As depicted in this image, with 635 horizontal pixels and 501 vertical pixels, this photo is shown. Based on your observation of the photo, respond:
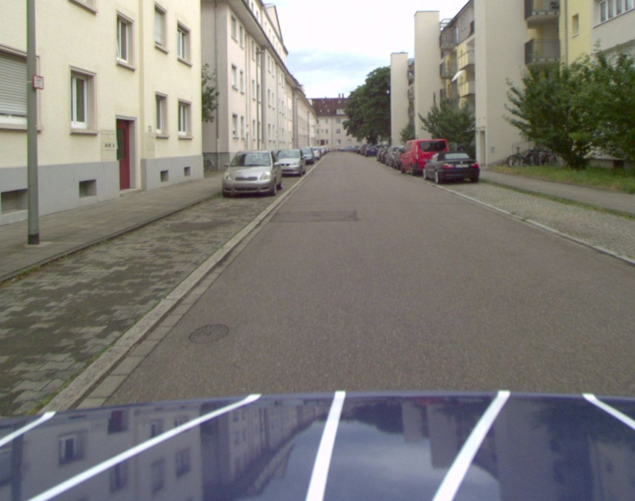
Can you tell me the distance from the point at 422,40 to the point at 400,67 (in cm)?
2418

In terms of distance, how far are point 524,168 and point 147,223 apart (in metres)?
18.8

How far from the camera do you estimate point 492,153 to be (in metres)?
28.5

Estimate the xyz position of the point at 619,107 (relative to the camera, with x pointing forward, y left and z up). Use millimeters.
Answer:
(14571, -9766, 4518)

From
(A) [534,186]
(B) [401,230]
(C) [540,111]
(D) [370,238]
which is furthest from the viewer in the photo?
(C) [540,111]

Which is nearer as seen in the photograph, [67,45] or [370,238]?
[370,238]

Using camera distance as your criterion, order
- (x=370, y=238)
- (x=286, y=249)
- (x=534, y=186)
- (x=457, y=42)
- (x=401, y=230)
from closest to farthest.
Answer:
1. (x=286, y=249)
2. (x=370, y=238)
3. (x=401, y=230)
4. (x=534, y=186)
5. (x=457, y=42)

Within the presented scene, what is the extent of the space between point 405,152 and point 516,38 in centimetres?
999

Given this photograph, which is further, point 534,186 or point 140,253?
point 534,186

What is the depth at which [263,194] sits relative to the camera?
14910 mm

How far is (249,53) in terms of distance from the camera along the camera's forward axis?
111ft

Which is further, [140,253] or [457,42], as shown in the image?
[457,42]

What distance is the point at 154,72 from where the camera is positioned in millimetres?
15684

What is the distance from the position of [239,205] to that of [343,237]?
5.87 meters

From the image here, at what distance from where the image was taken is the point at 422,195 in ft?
52.6

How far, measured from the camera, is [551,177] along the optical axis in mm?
17841

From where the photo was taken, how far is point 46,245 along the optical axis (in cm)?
836

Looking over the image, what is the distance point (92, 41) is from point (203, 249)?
719 centimetres

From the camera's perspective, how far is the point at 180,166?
18620 millimetres

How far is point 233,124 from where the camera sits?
28.7 m

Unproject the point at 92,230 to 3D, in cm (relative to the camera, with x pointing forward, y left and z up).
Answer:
(975, 434, 43)

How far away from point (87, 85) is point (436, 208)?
375 inches

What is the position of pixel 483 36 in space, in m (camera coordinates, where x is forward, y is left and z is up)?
(27.64, -10.32, 13.05)
